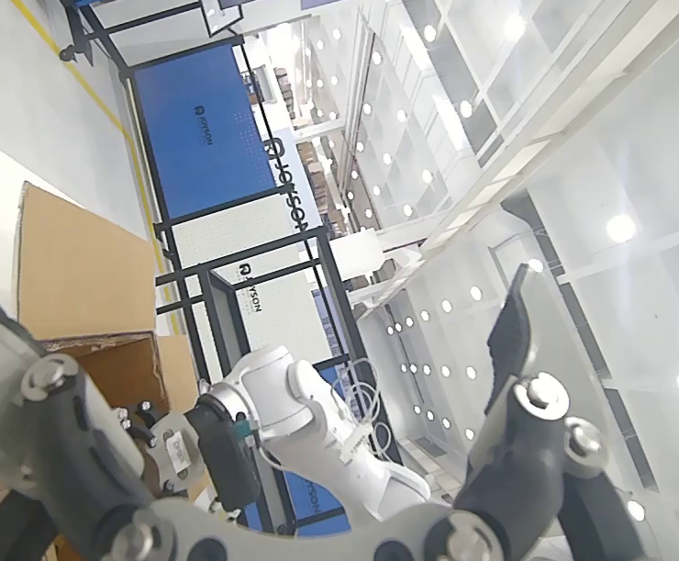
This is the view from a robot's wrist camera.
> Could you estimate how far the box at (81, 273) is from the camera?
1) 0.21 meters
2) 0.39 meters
2)
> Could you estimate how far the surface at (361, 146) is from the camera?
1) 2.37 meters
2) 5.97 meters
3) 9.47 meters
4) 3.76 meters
2)
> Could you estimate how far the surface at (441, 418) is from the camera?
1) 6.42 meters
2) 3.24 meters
1)
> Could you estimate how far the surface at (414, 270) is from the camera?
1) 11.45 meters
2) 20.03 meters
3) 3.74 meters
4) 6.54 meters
4)
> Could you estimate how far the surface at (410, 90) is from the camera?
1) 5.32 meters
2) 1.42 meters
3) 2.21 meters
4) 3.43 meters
1)
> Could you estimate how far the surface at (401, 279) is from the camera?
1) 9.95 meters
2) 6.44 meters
2)
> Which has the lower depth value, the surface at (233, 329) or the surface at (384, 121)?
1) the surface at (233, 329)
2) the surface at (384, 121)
1)
